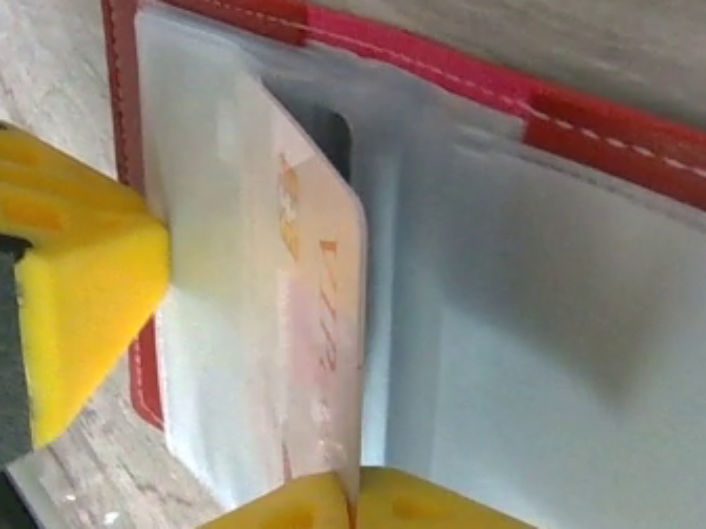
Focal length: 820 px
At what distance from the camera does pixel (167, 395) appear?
17.6 cm.
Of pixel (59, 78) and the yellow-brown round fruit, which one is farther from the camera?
Yellow-brown round fruit not found.
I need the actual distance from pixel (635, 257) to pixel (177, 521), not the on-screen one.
17.3 cm.
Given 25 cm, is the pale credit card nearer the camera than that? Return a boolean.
True
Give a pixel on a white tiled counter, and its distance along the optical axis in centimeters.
Not in the image.
